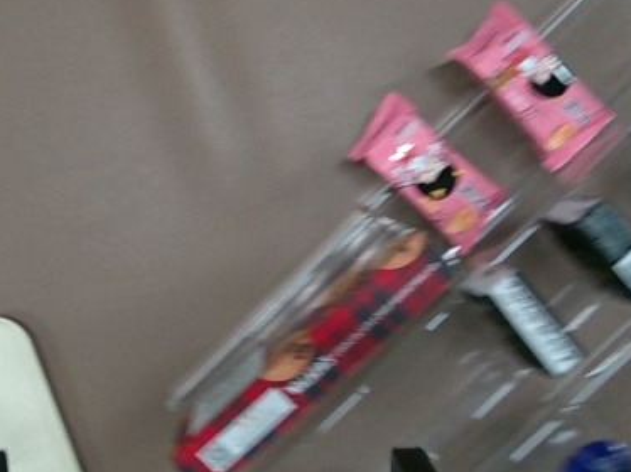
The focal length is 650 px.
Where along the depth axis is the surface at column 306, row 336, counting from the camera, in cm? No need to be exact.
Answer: 46 cm
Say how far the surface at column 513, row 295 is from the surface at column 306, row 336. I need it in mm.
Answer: 139 mm
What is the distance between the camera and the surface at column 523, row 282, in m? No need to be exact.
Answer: 0.43 m
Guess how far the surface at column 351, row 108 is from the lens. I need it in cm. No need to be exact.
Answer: 56 cm
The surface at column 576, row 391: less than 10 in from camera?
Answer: no
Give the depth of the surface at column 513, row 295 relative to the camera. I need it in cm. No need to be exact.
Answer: 43 cm
